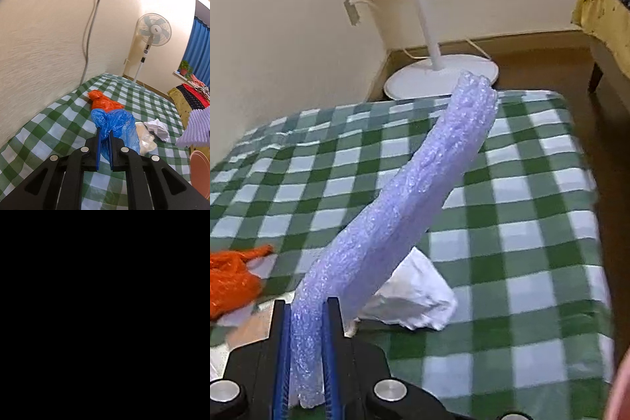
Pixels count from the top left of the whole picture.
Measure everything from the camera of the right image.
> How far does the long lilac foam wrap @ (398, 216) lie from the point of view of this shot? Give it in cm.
About 13.5 centimetres
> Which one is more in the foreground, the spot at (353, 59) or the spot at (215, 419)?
The spot at (215, 419)
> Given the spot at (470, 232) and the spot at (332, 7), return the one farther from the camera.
The spot at (332, 7)
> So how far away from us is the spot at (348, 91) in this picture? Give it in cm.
About 110.0 centimetres
